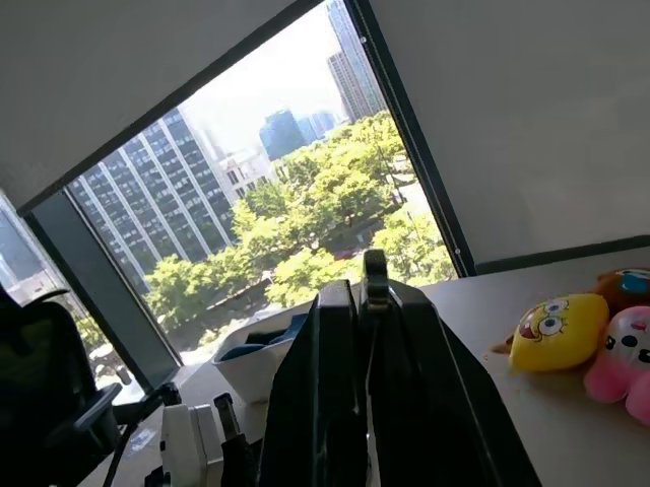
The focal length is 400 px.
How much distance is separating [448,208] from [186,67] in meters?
0.65

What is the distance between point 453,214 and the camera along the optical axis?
0.81m

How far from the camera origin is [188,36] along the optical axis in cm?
85.2

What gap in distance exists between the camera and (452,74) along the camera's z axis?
704 millimetres

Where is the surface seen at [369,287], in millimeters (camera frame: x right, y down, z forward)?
(9, 8, 79)

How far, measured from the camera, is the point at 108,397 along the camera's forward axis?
1.03 metres

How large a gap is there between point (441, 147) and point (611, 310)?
46.4cm

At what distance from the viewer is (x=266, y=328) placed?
657 mm

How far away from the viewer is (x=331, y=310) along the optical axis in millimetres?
78

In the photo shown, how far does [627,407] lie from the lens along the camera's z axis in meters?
0.32

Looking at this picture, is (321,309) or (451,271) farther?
(451,271)

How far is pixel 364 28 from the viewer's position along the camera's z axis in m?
0.76

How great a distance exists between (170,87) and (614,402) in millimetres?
984

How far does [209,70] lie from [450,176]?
0.58 meters

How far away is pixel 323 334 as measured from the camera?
0.230 ft

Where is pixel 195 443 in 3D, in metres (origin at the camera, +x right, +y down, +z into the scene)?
(-0.081, 0.127, 0.258)

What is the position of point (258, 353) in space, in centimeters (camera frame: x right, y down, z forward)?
(-8.7, 14.9, 56.5)

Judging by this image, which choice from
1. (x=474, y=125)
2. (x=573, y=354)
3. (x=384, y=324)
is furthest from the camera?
(x=474, y=125)

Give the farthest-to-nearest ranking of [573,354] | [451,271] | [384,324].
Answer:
[451,271] > [573,354] > [384,324]

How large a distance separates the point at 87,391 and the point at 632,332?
1.21 m

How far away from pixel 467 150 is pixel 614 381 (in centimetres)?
50.7

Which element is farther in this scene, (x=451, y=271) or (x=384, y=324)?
(x=451, y=271)

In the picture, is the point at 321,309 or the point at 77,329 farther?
the point at 77,329
